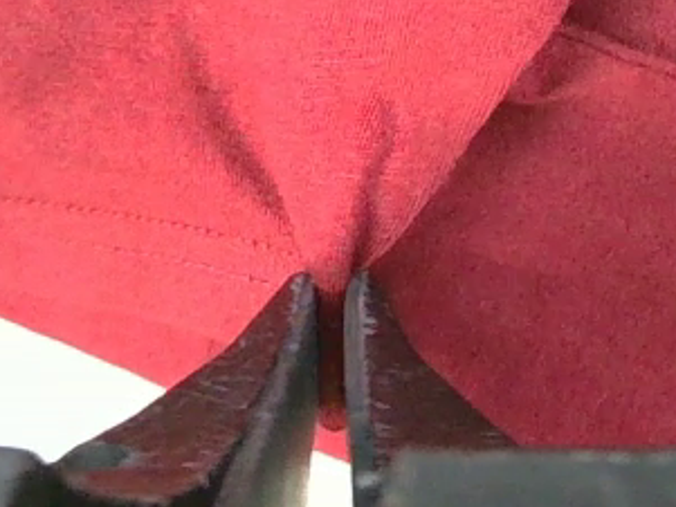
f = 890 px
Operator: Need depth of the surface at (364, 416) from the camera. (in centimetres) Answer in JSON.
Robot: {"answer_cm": 8.8}
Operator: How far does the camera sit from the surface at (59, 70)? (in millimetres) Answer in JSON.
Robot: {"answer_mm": 153}
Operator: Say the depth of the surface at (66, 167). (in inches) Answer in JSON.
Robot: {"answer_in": 6.4}
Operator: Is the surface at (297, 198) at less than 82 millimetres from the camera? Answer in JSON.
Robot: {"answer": false}
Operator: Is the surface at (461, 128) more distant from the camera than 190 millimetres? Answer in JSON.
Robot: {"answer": false}
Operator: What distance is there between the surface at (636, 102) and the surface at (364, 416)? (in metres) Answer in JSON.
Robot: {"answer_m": 0.075}
